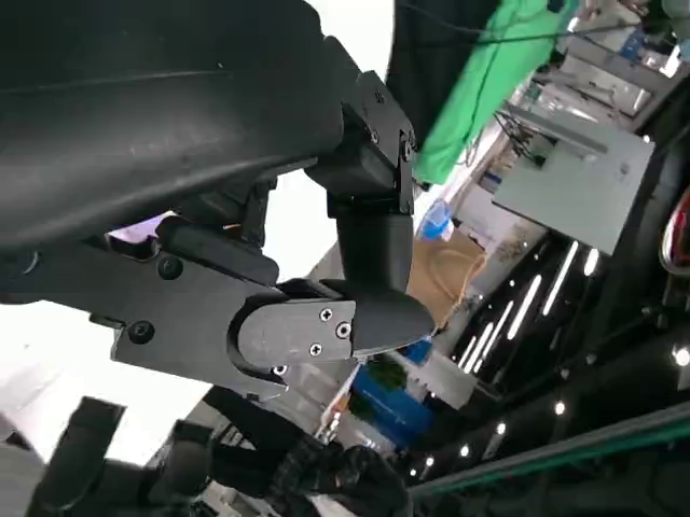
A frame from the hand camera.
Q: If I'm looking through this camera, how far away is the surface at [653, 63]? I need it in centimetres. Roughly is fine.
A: 481
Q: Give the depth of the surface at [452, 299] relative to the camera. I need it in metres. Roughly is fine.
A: 1.35
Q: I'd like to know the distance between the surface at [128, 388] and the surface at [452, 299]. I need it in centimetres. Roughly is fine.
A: 106
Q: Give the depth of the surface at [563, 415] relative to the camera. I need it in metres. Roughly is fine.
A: 3.64
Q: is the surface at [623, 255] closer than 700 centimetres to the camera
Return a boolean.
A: True
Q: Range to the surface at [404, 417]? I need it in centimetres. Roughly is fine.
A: 577
